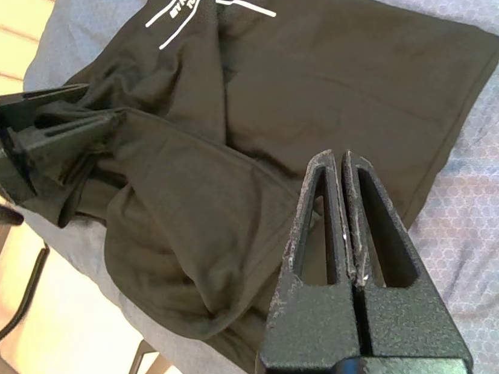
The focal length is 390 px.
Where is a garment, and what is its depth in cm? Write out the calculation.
Pixel: (264, 69)
Edges: (118, 286), (375, 2)
Span in the image = √((375 - 118)² + (286 - 2)²) = 383 px
Real span ≈ 32.9 cm
Depth = focal length · real span / span in the image = 390 · 32.9 / 383 = 33.5 cm
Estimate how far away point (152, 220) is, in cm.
33.5
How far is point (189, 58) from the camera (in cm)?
35.1
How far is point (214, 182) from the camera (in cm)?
32.2
